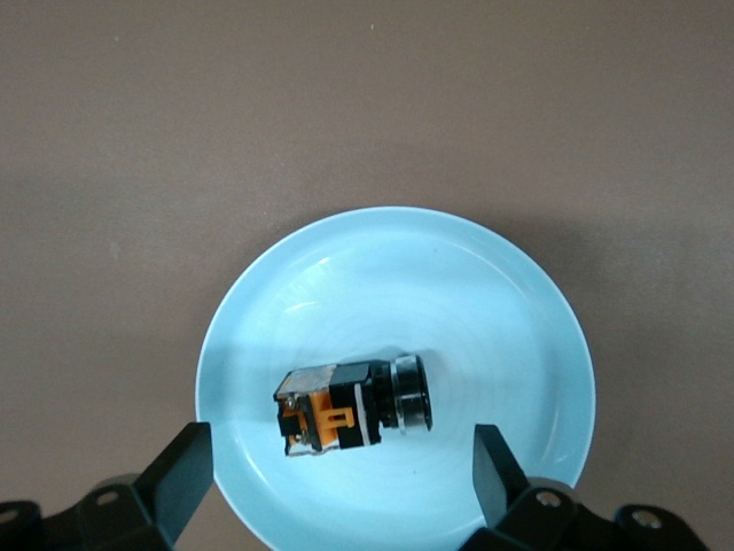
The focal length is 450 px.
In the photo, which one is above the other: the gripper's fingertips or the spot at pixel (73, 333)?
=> In the photo, the spot at pixel (73, 333) is above the gripper's fingertips.
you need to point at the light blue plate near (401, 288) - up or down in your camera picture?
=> Nudge it up.
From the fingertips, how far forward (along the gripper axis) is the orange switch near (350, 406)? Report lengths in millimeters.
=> Around 26 mm forward.
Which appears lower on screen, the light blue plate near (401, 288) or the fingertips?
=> The fingertips are lower in the picture.
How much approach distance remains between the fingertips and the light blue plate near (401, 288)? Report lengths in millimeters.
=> I'd say 53 mm.
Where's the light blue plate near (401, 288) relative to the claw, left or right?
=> Going by the photo, right.
